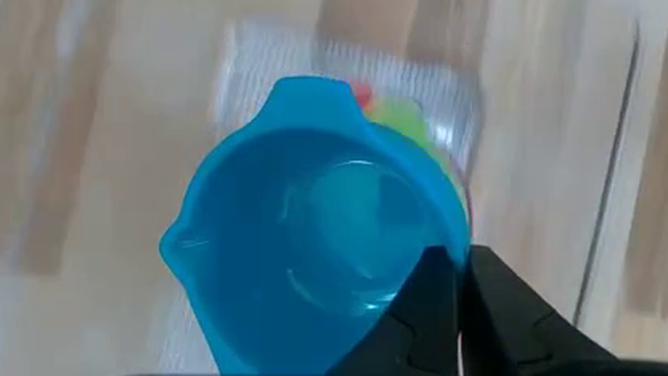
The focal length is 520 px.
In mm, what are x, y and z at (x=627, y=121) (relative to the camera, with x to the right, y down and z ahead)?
(151, -34, 252)

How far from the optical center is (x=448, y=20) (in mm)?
249

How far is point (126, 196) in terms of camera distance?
0.24 meters

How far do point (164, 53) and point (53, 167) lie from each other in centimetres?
6.9

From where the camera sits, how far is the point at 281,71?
0.25 metres

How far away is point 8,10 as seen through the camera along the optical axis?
241 mm

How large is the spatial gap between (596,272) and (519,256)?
0.04 meters

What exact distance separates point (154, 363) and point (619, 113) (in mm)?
255

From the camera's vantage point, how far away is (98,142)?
0.796 ft

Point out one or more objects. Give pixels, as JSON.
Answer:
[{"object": "light blue measuring cup", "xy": [312, 248]}]

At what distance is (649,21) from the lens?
0.25 metres

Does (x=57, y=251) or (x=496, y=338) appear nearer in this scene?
(x=496, y=338)

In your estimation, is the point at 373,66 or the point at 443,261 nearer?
the point at 443,261

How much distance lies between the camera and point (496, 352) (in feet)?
0.21

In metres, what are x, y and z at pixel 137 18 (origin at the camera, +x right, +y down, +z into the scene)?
(-0.088, -0.076, 0.243)

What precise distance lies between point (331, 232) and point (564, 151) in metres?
0.16

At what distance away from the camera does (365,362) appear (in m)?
0.06

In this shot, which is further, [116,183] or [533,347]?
[116,183]
